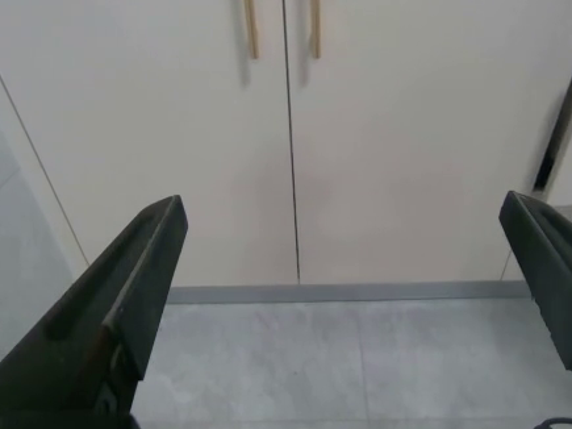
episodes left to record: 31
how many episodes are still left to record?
31 episodes

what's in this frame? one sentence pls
A gripper's two dark fingers are open in front of a closed off-white cabinet on a grey tiled floor.

What's the camera depth reading for the grey tiled floor at (329, 365)? Answer in cm.
83.8 centimetres

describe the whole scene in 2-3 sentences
Pale cabinet doors fill the upper part of the view, with a grey strip along their base and grey floor tiles below. Two dark gripper fingers stick in from the left and right edges. Nothing is held between them.

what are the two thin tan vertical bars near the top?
Door handles

